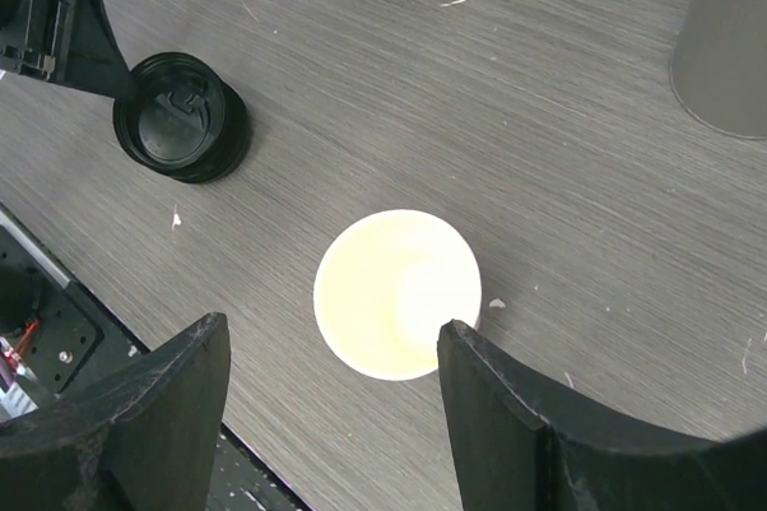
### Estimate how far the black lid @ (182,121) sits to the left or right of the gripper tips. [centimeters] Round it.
12 left

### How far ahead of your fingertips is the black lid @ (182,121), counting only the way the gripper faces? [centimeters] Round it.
28

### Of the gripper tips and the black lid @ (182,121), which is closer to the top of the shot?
the black lid @ (182,121)

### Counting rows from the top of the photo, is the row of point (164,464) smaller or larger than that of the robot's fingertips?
larger

